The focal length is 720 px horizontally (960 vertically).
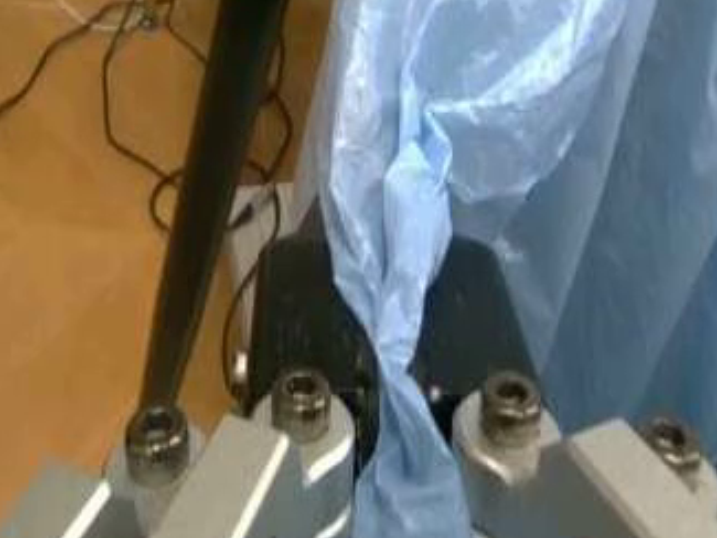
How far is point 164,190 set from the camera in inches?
45.93

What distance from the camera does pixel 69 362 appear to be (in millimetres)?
994

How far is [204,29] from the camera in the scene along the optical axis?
1.361 metres

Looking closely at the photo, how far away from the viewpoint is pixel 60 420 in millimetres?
956

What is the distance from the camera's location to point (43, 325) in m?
1.006

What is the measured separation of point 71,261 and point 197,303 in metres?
0.518

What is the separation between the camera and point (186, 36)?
1345 mm

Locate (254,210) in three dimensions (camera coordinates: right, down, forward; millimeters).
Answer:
(-170, -72, 1151)

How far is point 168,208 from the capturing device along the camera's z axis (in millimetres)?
1158

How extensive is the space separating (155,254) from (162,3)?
460mm

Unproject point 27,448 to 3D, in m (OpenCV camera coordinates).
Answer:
(-0.439, 0.179, 0.923)

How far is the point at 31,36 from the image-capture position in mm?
1231

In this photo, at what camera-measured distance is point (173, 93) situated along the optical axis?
1.271 m

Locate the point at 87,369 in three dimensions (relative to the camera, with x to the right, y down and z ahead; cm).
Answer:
(-38.8, 10.7, 99.8)
